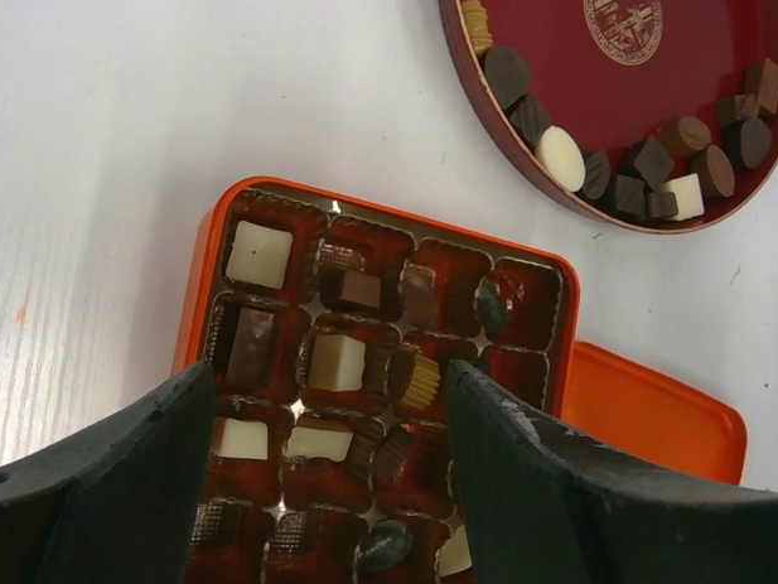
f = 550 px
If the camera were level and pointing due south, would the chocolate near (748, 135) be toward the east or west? West.
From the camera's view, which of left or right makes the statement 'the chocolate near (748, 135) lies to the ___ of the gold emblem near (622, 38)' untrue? Left.
